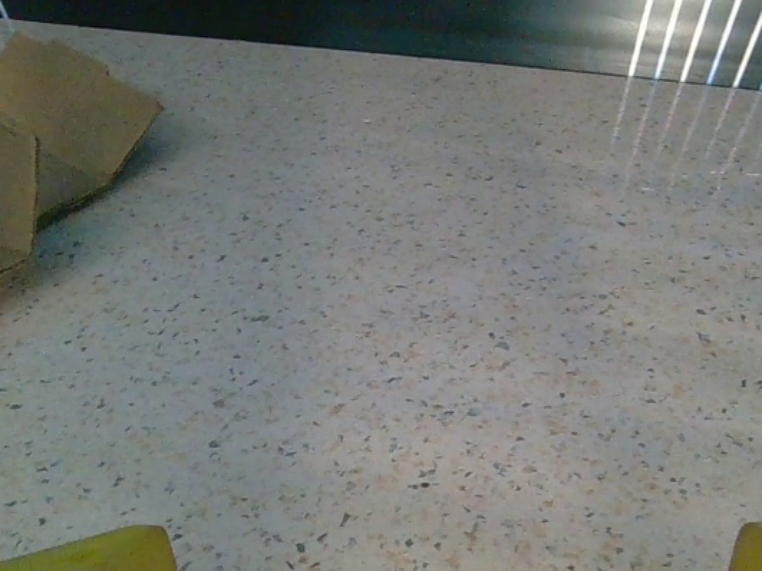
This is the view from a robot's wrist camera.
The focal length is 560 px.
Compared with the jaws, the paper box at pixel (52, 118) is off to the left.
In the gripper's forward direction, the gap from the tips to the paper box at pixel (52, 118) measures 27 centimeters.
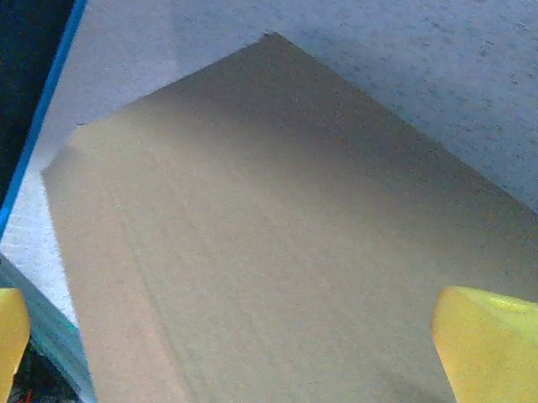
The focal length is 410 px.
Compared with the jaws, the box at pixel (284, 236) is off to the right.
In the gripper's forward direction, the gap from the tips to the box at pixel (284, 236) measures 8 centimeters.
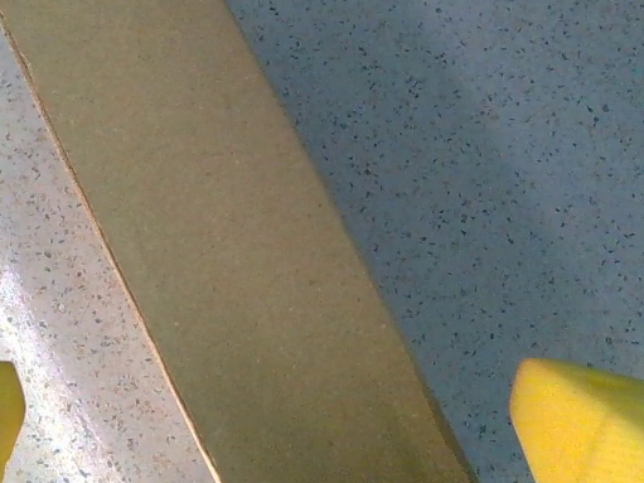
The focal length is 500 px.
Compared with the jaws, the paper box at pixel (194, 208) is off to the left.
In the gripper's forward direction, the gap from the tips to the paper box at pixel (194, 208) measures 3 centimeters.
